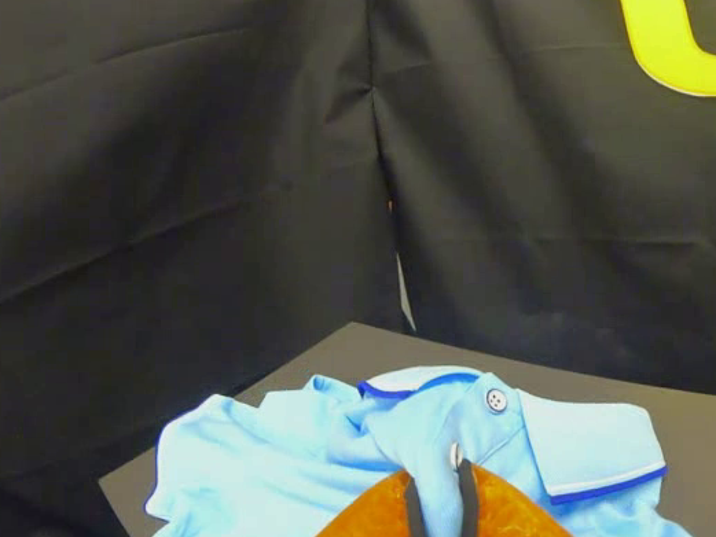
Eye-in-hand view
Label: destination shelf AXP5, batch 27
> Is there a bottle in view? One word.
No
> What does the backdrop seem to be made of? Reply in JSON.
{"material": "fabric"}
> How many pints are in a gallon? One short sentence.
There are 8 pints in a gallon.
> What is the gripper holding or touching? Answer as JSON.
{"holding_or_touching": "light blue shirt"}
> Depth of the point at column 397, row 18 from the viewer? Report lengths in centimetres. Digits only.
75.2
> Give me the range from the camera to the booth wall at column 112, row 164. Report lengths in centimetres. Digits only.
64.8
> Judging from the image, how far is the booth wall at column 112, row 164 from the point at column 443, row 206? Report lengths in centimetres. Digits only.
61.6
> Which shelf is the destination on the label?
Shelf AXP5
